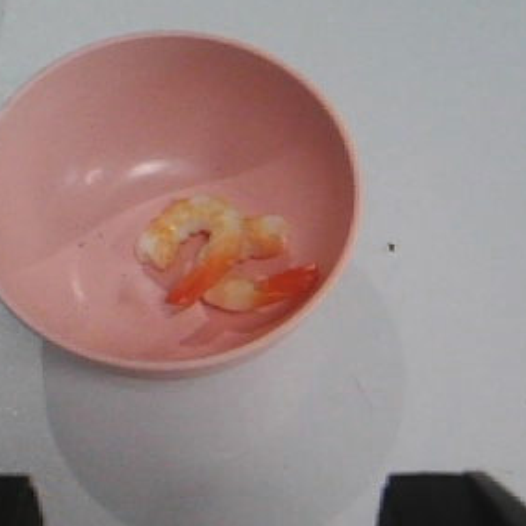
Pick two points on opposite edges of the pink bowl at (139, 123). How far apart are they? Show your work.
Real size ≈ 13.1 cm
Opposite edges: (36, 329), (293, 72)
Apparent size = √((293 − 36)² + (329 − 72)²) = 363 px
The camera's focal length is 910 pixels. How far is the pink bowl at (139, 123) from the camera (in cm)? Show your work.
Distance = focal length × real size ÷ apparent size = 910 × 13.1 ÷ 363 = 32.8 cm
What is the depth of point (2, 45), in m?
0.414
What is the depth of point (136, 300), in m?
0.345
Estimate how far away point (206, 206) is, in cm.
35.7
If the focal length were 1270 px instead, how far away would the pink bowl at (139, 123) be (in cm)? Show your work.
Distance = focal length × real size ÷ apparent size = 1270 × 13.1 ÷ 363 = 45.8 cm
